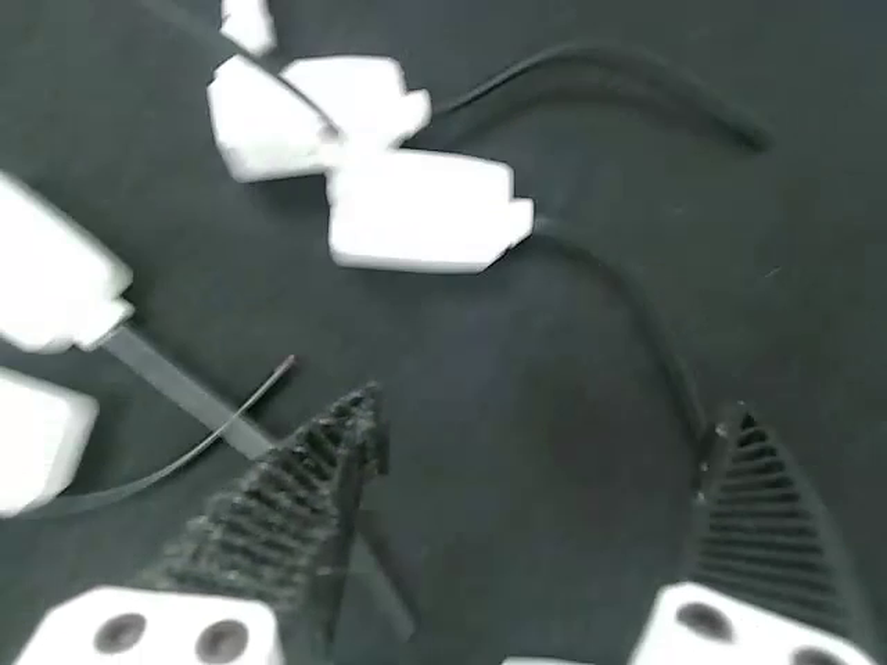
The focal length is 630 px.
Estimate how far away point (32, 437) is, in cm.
16.8
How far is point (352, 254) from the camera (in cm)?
19.2
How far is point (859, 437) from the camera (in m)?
0.209
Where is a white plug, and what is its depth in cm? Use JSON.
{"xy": [269, 135], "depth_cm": 17.4}
